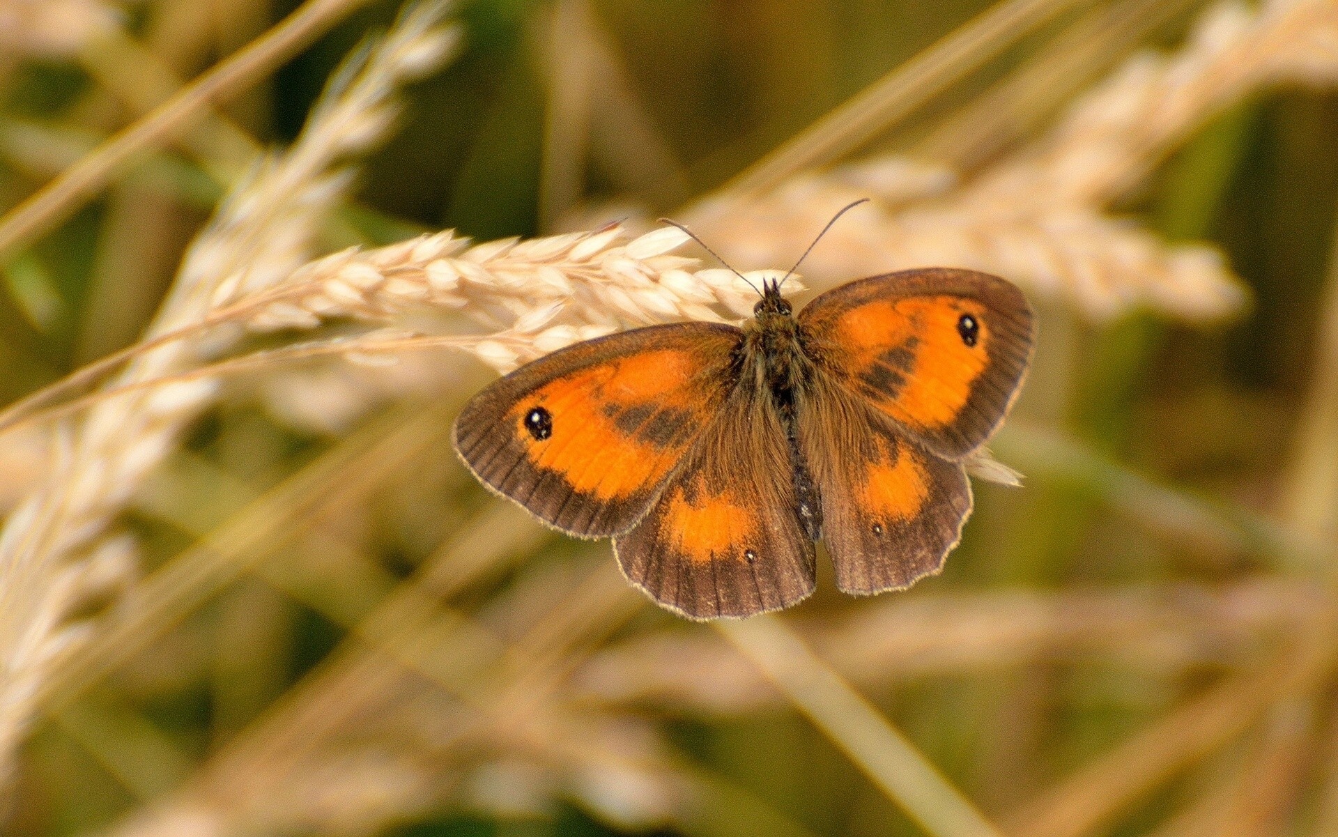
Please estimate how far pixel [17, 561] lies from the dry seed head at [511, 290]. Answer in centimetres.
approx 3.2 cm
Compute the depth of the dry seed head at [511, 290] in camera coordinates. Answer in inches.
It's about 2.8 in away.
